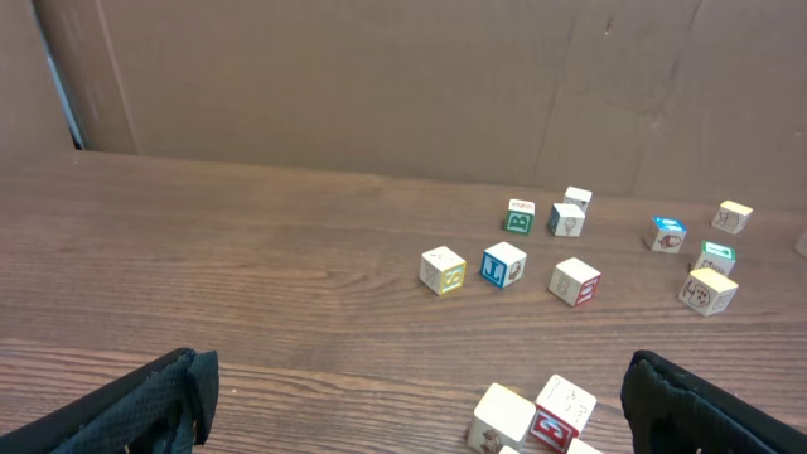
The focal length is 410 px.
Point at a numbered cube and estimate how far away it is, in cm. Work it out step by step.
Position in the image: (506, 410)
Endpoints: (475, 413), (527, 431)
Size in the image = sqrt((527 - 475)^2 + (431 - 413)^2) = 55 px
True size ≈ 3.1 cm
Depth = focal length * true size / size in the image = 410 * 3.1 / 55 = 23.1 cm
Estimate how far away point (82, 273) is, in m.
0.380
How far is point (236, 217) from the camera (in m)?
0.486
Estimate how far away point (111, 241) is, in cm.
42.6
